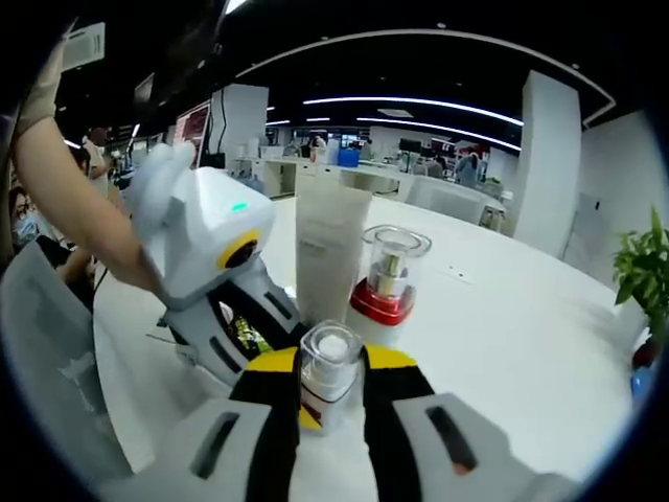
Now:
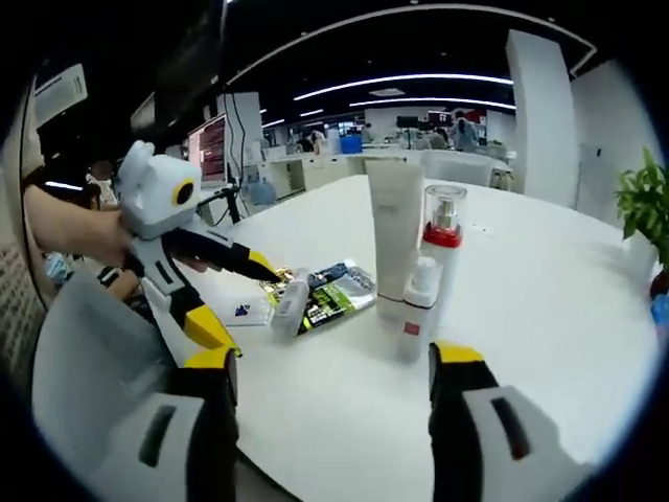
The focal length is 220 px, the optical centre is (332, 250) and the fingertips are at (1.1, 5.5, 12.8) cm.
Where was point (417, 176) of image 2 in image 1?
[362, 210]
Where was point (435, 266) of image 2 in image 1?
[343, 359]
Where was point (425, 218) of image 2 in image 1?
[361, 267]
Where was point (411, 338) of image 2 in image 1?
[316, 420]
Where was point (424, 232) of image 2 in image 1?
[354, 294]
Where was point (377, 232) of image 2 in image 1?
[299, 274]
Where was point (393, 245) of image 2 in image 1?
[317, 293]
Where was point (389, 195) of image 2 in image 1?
[317, 230]
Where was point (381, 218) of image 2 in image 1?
[303, 257]
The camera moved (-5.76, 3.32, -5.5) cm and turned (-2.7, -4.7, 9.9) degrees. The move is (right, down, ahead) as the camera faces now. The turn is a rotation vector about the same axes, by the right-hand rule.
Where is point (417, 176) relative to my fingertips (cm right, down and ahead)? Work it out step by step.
Same point in image 1: (362, 210)
Lens distortion: too large to triangulate
Estimated depth ≈ 18.3 cm
Right of the camera ≈ 7.8 cm
Down from the camera ≈ -6.8 cm
Offset = (right, down, depth) − fingertips = (7.8, -6.8, 18.3) − (1.1, 5.5, 12.8) = (6.7, -12.3, 5.5) cm
Between the fingers? no
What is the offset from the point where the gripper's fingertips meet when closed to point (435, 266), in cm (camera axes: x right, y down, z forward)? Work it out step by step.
Same point in image 1: (343, 359)
Lens distortion: small
Without the rotation = (343, 359) rotated by (2.7, 4.7, -9.9) degrees = (378, 343)
Parallax in y = 343 − 266 = 77 px
Pixels from centre = 343 − 250 = 93 px
Depth = (focal length × move down − pixels from centre × move ahead) / parallax = (220 × 3.32 − 93 × (-5.5)) / 77 = (730.4 − (-511.5)) / 77 = 1241.9 / 77 = 16.1 cm
Right of the camera ≈ 8.2 cm
Down from the camera ≈ 1.2 cm
Offset = (right, down, depth) − fingertips = (8.2, 1.2, 16.1) − (1.1, 5.5, 12.8) = (7.1, -4.3, 3.3) cm
Between the fingers? no
